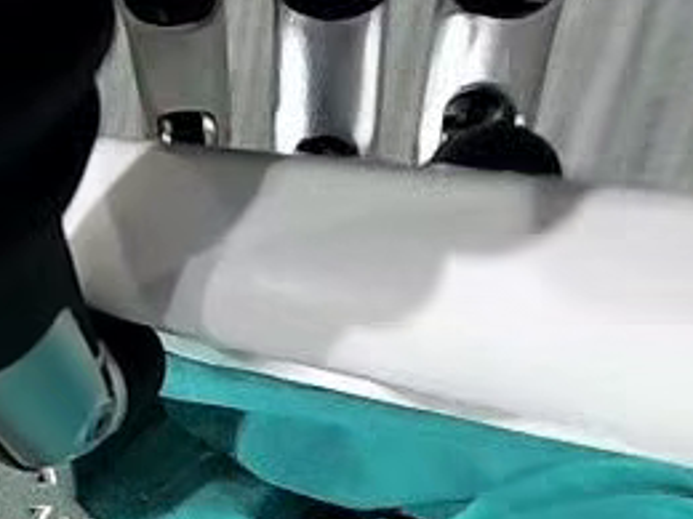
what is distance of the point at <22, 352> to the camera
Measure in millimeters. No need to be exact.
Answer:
76 millimeters
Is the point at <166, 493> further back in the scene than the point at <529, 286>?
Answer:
yes
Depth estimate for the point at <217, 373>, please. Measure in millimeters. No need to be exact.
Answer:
140 millimeters
